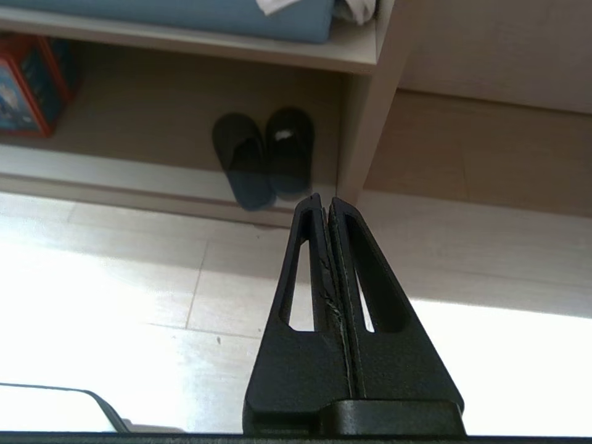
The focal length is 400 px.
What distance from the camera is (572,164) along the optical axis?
1.059 metres

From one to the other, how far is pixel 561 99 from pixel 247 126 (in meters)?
0.923

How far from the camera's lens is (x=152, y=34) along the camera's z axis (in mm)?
539

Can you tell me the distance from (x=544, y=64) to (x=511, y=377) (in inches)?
32.15

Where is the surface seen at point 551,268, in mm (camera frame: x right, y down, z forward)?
(573, 104, 887)

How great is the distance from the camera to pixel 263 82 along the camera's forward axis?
1021 millimetres

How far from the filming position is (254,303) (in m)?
0.789

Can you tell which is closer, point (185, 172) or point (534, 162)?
point (185, 172)

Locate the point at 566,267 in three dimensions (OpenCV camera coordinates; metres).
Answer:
(0.611, 0.102, 0.892)

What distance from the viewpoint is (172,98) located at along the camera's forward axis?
965 millimetres

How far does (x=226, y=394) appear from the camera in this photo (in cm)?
69.4

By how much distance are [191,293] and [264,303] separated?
0.487 feet

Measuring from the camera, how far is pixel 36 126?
84.7cm

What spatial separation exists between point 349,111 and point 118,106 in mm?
552

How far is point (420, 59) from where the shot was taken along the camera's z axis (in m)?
1.073

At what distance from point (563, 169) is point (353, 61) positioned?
81.3 cm

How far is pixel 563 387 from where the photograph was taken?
0.747 meters

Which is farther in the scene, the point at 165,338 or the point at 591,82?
the point at 591,82

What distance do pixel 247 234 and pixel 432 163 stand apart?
513 mm

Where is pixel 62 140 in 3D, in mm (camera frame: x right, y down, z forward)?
(-518, -180, 873)

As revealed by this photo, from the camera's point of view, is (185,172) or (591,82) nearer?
(185,172)
